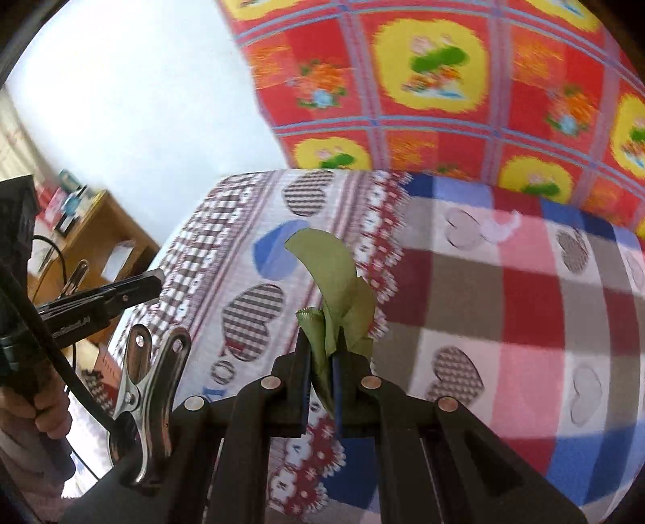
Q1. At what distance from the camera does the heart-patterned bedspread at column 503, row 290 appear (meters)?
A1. 0.185 m.

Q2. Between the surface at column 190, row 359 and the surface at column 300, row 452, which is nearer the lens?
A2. The surface at column 300, row 452.

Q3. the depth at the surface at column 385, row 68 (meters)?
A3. 0.188 m.

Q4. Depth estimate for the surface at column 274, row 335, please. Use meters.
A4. 0.227 m.

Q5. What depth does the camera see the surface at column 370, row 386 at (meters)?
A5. 0.077 m.

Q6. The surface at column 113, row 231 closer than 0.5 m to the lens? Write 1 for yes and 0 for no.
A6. 0

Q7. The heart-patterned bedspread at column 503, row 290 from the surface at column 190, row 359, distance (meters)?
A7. 0.326 m.

